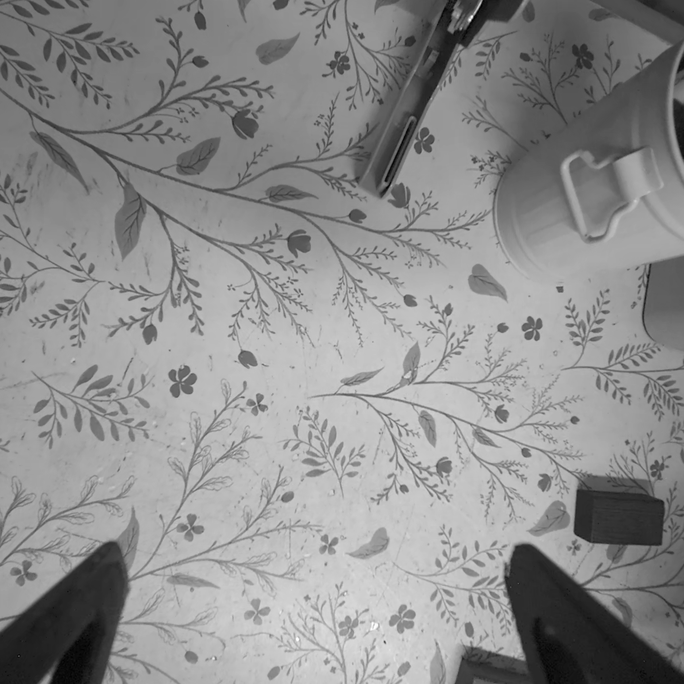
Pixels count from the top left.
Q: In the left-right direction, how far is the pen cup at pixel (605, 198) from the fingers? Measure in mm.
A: right: 139 mm
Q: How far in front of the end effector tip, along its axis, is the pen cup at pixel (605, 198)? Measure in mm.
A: about 135 mm
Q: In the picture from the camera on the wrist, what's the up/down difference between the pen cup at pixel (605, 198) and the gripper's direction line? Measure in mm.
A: up: 63 mm
